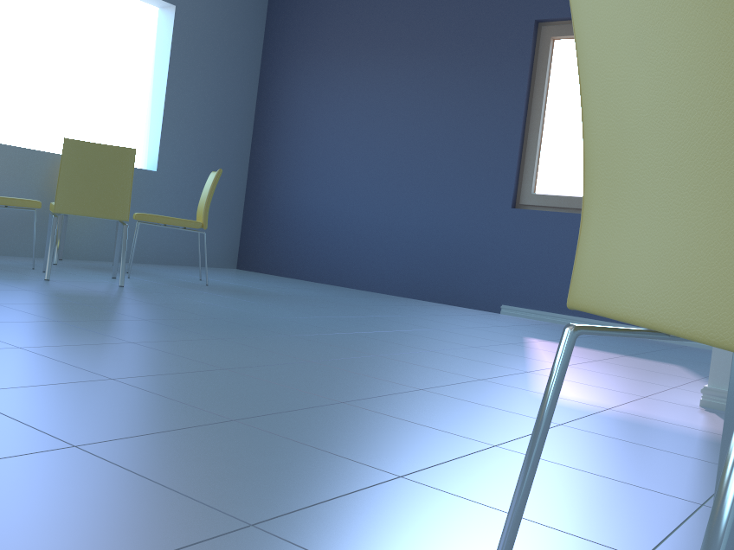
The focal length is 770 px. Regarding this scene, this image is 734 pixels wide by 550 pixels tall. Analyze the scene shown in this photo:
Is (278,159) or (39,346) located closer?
(39,346)

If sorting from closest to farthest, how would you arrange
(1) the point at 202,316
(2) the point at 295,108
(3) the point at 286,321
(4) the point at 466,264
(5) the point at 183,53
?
(1) the point at 202,316 → (3) the point at 286,321 → (4) the point at 466,264 → (5) the point at 183,53 → (2) the point at 295,108

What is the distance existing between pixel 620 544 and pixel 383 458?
1.40 ft

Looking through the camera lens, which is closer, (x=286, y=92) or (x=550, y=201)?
(x=550, y=201)

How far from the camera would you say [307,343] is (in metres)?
2.66

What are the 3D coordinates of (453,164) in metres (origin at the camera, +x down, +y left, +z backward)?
(-0.78, -0.61, -5.43)

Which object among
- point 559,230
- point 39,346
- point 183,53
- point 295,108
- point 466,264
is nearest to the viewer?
point 39,346

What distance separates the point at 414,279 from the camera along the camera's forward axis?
18.3 feet

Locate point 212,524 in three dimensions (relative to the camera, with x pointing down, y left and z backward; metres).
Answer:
(0.31, 0.20, -0.97)

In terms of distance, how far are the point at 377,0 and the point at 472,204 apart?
1.82m

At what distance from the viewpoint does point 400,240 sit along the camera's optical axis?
223 inches

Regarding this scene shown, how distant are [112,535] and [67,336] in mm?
1416

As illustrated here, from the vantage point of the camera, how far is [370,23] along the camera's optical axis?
5.89m

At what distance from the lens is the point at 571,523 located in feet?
3.79

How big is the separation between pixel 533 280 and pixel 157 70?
10.6ft

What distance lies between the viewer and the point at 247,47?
251 inches

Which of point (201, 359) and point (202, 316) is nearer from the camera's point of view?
point (201, 359)

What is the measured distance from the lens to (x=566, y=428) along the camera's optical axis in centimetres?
182

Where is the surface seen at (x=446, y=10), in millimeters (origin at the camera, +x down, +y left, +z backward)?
(-1906, -570, -5503)

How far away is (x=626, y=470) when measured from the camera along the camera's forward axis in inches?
59.1

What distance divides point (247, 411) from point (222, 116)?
5024mm

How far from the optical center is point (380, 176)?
578 cm

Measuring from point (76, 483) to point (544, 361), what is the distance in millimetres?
2207
